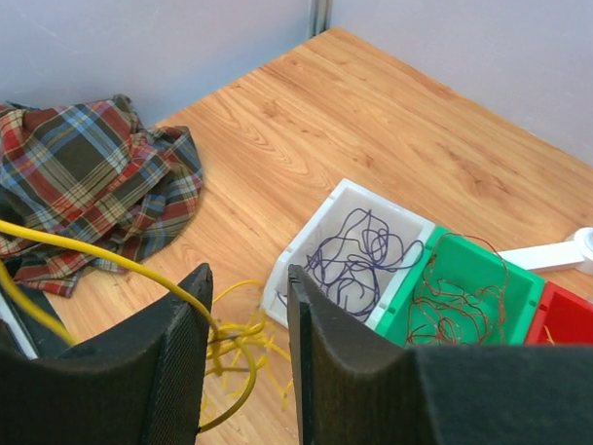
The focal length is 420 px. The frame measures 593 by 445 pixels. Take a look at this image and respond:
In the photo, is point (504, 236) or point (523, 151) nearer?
point (504, 236)

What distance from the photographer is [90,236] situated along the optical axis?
486mm

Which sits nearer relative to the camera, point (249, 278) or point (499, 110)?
point (249, 278)

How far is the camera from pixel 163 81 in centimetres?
67.6

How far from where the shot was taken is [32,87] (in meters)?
0.528

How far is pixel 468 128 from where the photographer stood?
0.694m

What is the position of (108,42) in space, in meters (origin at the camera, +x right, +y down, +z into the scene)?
(-0.265, -0.254, 0.569)

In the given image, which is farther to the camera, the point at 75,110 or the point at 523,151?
the point at 523,151

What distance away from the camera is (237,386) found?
0.443 meters

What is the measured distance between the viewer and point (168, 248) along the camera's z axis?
53.5 centimetres

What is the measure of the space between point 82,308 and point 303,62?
22.14 inches

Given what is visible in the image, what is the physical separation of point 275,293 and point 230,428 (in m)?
0.143

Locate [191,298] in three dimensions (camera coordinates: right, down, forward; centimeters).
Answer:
(-2.7, 1.9, 10.6)

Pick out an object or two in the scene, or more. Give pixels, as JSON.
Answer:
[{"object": "yellow cable", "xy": [54, 241]}]

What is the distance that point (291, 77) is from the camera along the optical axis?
0.749 m

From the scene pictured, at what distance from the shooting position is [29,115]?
1.483 feet

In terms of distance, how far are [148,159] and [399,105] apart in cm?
43.2

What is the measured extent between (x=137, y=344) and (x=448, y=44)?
759 millimetres
